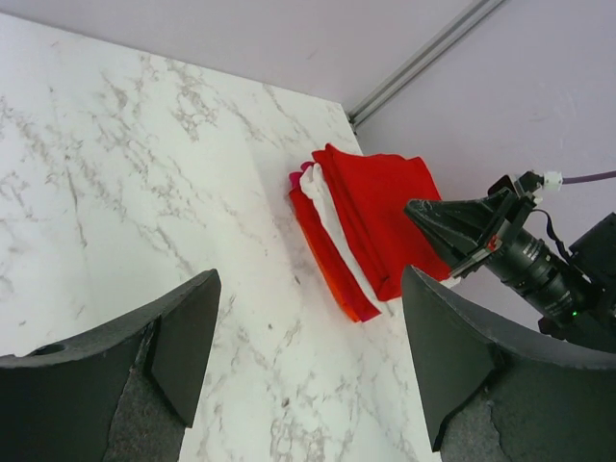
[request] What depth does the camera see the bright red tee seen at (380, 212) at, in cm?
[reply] Around 48.8 centimeters.
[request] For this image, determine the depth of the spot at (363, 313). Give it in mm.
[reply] Around 503 millimeters.
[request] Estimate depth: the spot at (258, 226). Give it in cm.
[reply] Around 49.5 centimeters.
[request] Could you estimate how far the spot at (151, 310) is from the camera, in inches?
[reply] Around 3.9 inches.
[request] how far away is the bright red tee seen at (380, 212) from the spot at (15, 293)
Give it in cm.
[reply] Around 38.4 centimeters.
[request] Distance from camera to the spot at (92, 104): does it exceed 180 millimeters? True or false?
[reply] True.
